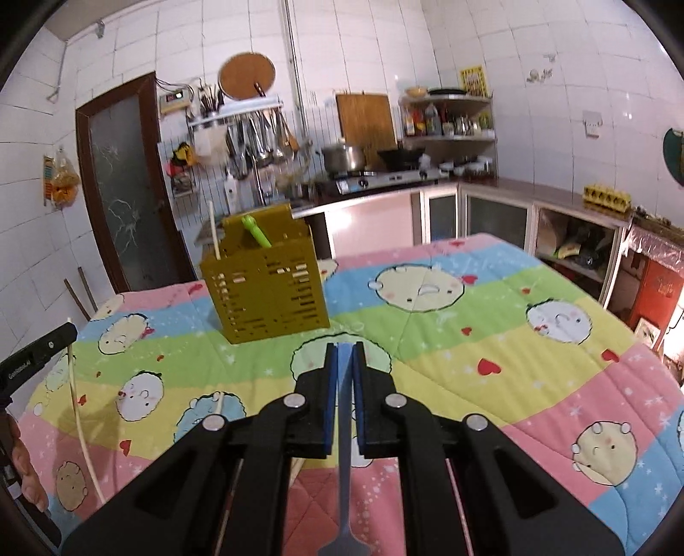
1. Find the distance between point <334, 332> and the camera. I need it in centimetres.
34.7 cm.
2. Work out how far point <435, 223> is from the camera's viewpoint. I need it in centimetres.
153.4 cm.
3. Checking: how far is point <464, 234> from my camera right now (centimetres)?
158.9 cm.
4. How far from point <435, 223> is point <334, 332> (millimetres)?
1387 mm.
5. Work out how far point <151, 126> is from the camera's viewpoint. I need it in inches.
42.9 in.
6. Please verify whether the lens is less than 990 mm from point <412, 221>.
No.
